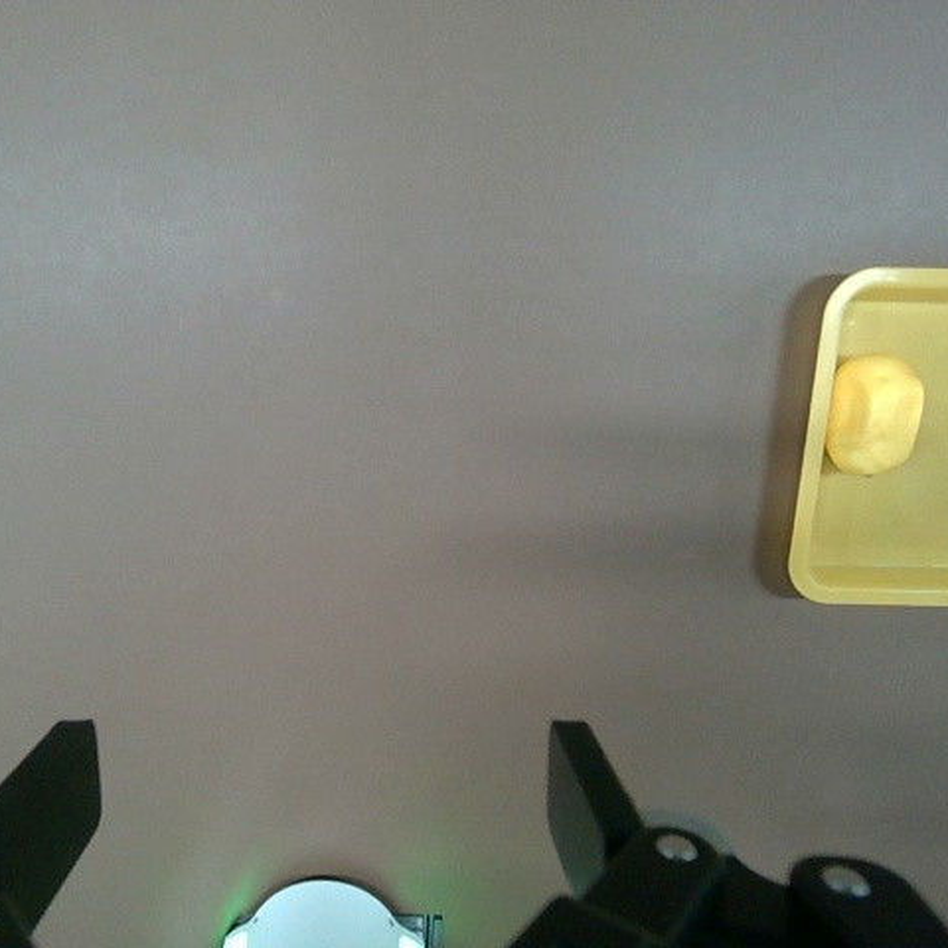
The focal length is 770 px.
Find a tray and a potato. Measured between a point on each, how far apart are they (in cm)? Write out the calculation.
Tray: at (899, 583), depth ≈ 59.7 cm
Potato: at (875, 417), depth ≈ 54.5 cm
Difference across the image ≈ 13.7 cm
Depth difference = 59.7 − 54.5 = 5.2 cm
Total distance = √(difference across the image² + depth difference²) = √(13.7² + 5.2²) = 14.7 cm
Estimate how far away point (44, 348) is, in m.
0.584
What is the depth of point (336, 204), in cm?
55.7
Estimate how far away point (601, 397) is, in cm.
58.3
